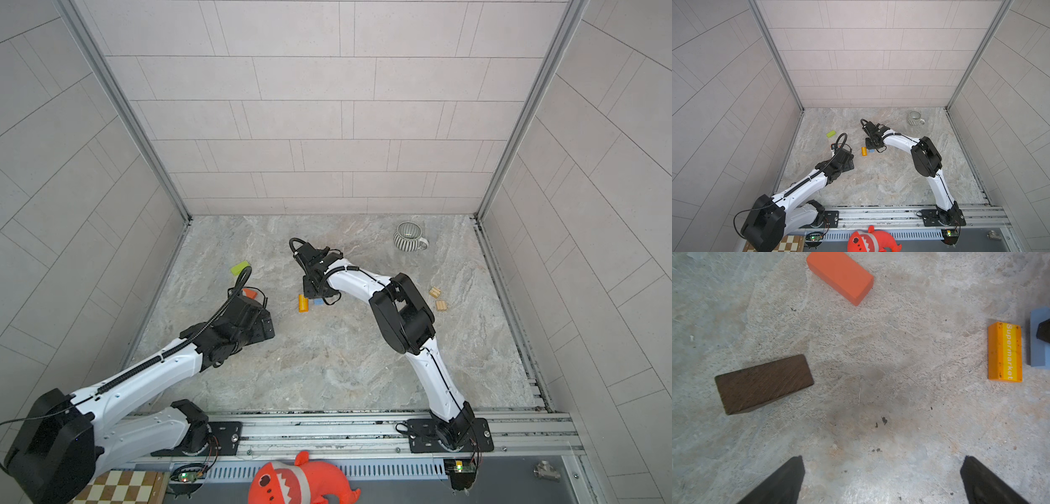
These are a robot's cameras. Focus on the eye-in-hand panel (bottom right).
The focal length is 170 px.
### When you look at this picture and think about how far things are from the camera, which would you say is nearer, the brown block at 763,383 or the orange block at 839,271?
The brown block.

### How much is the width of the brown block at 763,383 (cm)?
Roughly 3.1 cm.

